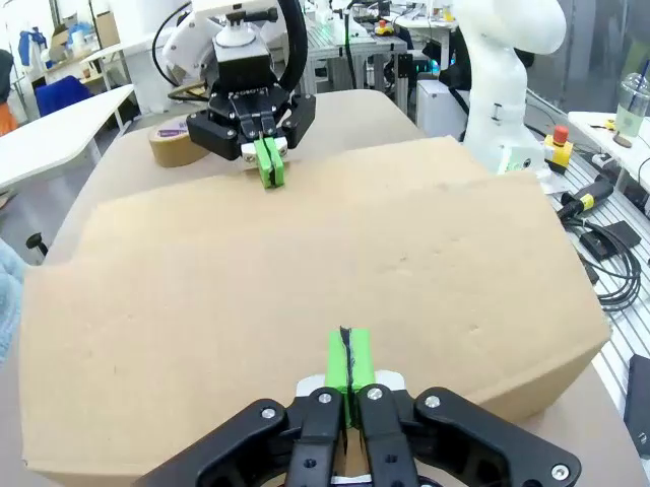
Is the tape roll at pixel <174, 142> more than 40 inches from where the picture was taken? nope
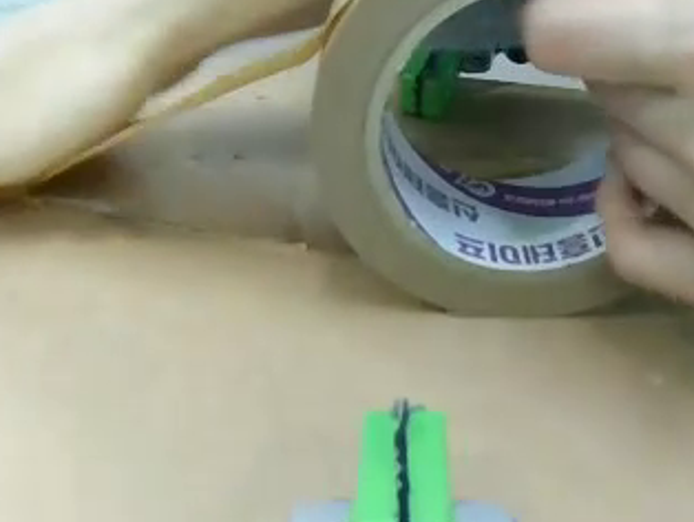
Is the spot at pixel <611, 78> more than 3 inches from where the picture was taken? yep
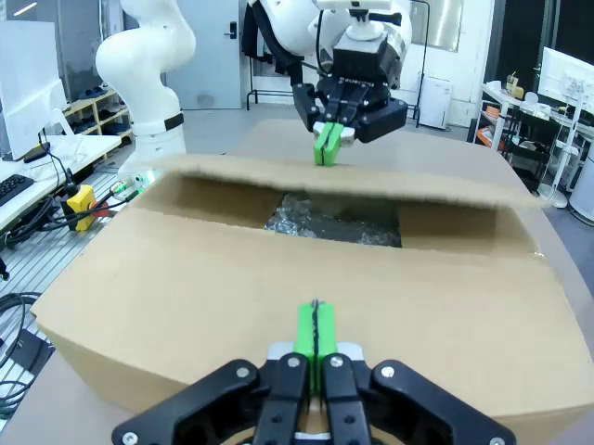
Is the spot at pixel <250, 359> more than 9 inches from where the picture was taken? nope
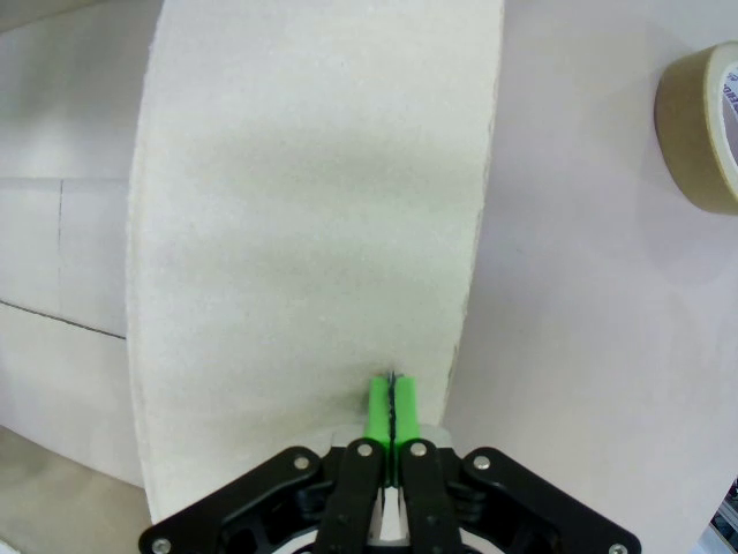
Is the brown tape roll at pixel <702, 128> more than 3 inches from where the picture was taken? yep
